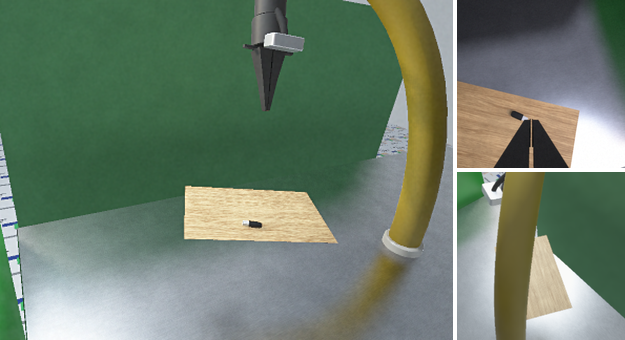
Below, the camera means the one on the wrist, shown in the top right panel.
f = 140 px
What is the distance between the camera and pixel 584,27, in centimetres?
I'd estimate 48.4 cm.
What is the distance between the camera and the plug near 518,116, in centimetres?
I'd estimate 38.3 cm.
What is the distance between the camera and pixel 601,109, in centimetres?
I'd estimate 43.3 cm.
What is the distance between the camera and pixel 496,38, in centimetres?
I'd estimate 43.5 cm.
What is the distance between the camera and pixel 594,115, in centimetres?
I'd estimate 42.6 cm.
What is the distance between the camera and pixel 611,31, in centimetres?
I'd estimate 49.4 cm.
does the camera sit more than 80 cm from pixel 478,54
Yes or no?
No.
